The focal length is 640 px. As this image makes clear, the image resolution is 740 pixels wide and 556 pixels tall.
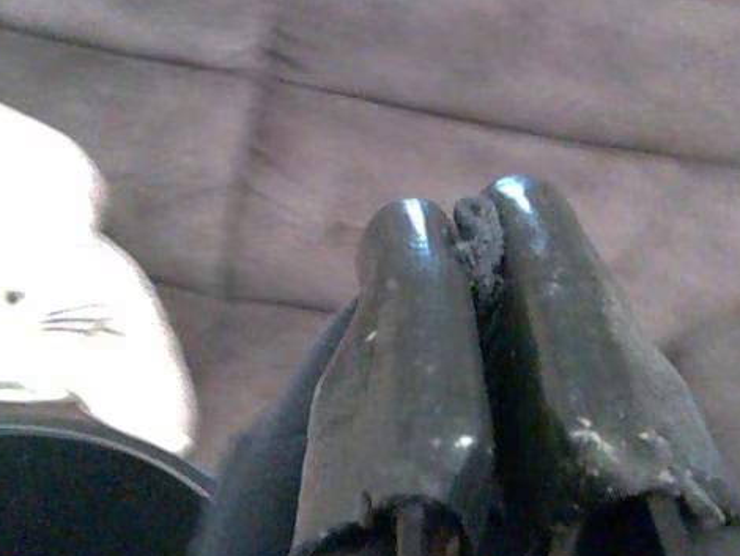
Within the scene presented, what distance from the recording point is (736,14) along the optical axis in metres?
0.862

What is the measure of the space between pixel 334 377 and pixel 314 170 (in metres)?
0.865

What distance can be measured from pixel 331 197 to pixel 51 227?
0.378 metres

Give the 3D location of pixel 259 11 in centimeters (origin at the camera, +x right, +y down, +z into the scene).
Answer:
(-15.9, -38.2, 90.6)

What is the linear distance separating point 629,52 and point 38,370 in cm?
83.6

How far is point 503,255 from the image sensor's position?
3.01 inches

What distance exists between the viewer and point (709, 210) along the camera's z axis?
2.956 feet

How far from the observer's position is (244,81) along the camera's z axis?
92.3cm

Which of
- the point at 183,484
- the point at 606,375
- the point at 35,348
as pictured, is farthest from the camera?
the point at 35,348

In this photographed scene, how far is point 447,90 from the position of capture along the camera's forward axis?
2.913 feet

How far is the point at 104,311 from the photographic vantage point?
2.233 ft

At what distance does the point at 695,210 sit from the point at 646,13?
0.930 feet

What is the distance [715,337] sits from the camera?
36.00 inches

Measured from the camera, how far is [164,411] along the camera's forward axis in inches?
27.15

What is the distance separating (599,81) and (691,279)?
0.314 metres

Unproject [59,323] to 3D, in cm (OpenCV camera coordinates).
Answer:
(-32.1, 4.7, 66.1)

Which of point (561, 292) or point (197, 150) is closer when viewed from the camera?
point (561, 292)

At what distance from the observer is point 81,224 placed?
0.677m

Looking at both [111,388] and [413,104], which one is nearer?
[111,388]

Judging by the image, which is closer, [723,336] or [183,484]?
[183,484]

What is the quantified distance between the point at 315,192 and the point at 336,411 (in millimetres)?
862

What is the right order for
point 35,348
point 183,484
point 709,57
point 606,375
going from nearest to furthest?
point 606,375 → point 183,484 → point 35,348 → point 709,57

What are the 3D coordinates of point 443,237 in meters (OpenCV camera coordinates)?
(0.009, -0.005, 0.078)
